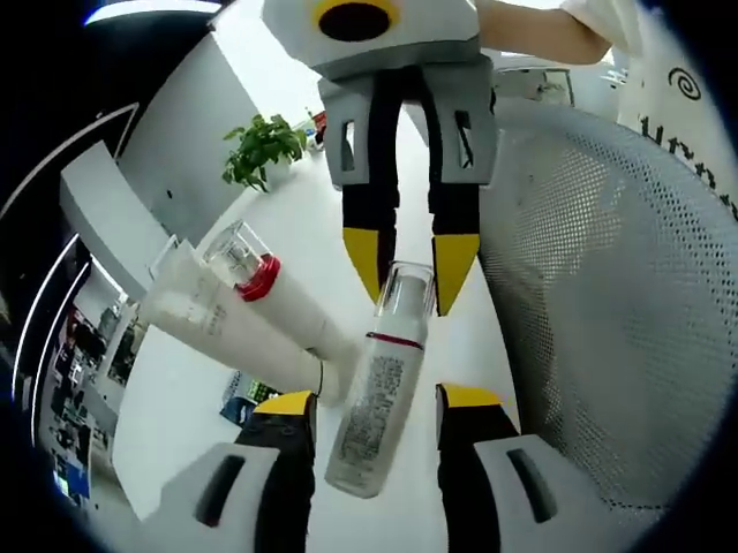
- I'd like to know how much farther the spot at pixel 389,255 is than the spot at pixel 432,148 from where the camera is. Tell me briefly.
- Just about 1.3 inches.
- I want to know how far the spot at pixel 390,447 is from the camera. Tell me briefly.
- Around 3.4 inches.
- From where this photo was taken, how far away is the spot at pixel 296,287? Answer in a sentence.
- The spot at pixel 296,287 sits about 7.5 inches away.
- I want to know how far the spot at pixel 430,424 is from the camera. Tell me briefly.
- 6.5 inches or so.
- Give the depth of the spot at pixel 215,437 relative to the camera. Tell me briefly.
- 8.9 inches from the camera.
